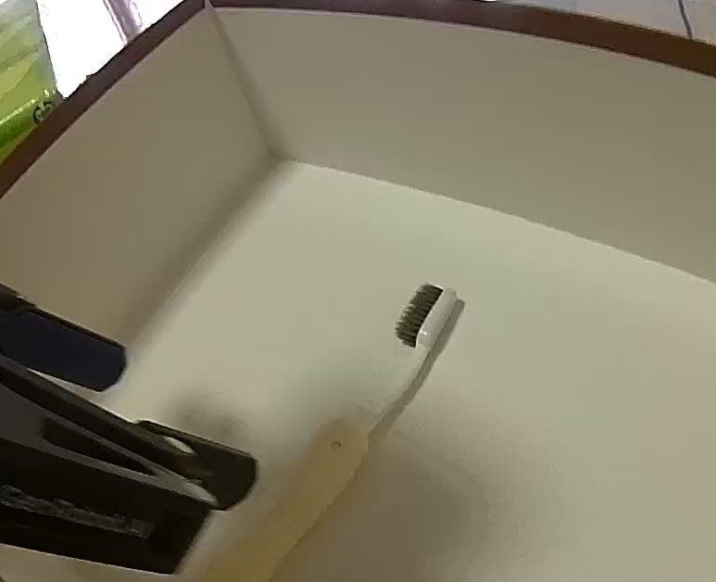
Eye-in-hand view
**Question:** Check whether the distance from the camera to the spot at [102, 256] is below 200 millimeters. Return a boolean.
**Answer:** False

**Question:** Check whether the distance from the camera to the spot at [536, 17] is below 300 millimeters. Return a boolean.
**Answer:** True

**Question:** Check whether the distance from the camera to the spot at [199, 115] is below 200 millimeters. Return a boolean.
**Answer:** False

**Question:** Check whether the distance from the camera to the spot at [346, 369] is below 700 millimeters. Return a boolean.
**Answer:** True

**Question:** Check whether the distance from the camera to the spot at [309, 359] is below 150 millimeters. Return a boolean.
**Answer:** False

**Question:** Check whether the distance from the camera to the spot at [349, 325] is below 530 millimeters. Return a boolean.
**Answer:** True

